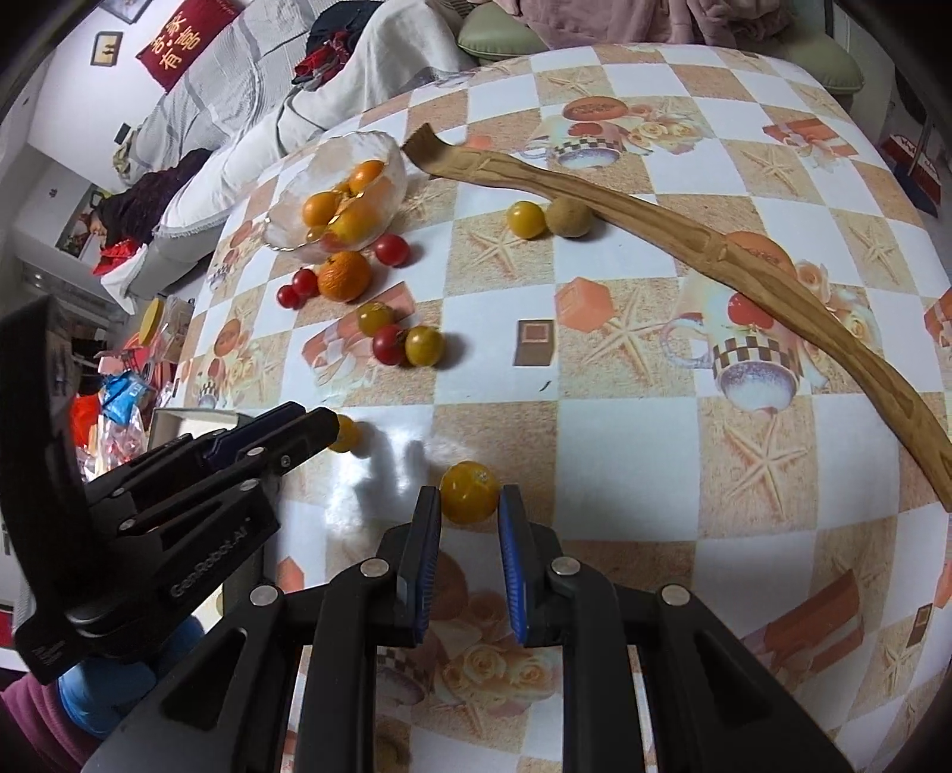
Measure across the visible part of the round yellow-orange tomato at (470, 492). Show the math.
Real size: about 2.2 cm
Edge pixels: (466, 460), (474, 523)
Apparent size = sqrt((474 - 466)^2 + (523 - 460)^2) = 64 px
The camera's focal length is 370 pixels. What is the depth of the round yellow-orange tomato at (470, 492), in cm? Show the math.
Distance from the camera = focal length * real size / apparent size = 370 * 2.2 / 64 = 12.7 cm
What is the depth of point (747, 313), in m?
0.138
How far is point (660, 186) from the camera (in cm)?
17.0
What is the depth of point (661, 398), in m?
0.149
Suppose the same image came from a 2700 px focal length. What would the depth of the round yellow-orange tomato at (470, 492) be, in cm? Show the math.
Distance from the camera = focal length * real size / apparent size = 2700 * 2.2 / 64 = 92.8 cm
